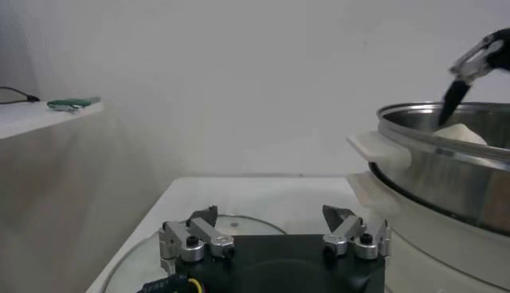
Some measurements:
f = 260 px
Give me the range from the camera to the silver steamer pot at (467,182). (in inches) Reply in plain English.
Roughly 8.7 inches from the viewpoint.
